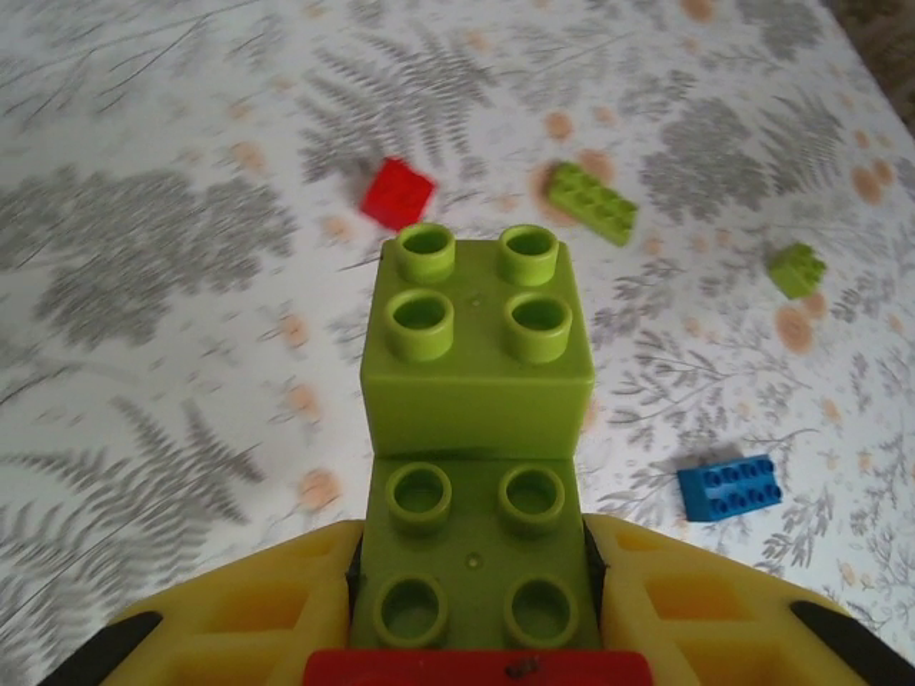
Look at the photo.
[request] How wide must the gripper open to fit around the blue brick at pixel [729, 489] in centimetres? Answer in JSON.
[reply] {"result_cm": 3.1}
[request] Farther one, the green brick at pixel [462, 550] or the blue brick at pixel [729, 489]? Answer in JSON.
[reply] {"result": "blue brick"}
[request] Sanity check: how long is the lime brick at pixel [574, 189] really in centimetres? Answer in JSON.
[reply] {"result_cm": 6.5}
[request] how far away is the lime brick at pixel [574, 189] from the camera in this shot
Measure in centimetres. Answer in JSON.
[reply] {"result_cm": 36.1}
